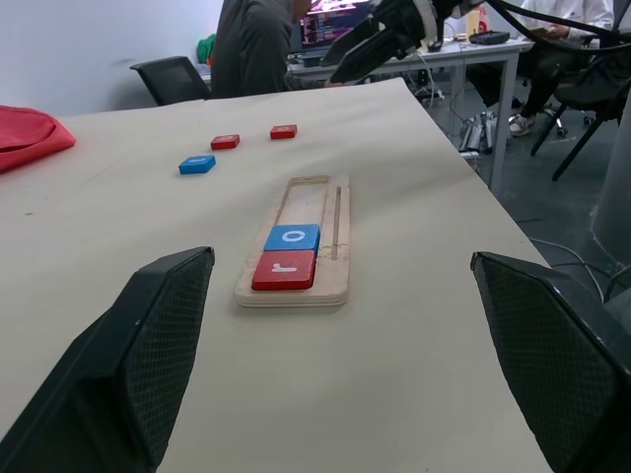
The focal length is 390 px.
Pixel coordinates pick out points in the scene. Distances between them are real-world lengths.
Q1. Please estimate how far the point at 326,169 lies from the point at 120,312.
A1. Around 0.322 m, point to point.

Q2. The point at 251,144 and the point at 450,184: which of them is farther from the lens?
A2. The more distant is the point at 251,144.

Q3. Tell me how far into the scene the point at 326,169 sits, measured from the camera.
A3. I'd estimate 0.375 m.

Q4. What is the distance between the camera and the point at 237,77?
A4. It's 1.011 m away.

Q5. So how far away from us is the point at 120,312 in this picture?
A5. Close to 0.066 m.

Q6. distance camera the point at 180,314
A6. 0.079 m or so.

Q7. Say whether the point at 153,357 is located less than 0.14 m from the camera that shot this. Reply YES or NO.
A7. YES.

